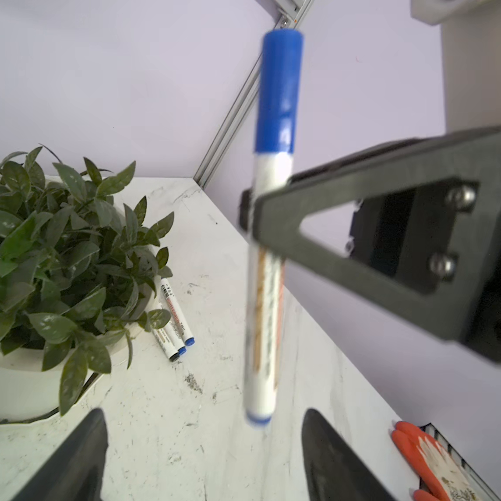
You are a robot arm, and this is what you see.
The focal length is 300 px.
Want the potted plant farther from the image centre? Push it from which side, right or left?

Right.

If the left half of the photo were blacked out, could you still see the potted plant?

No.

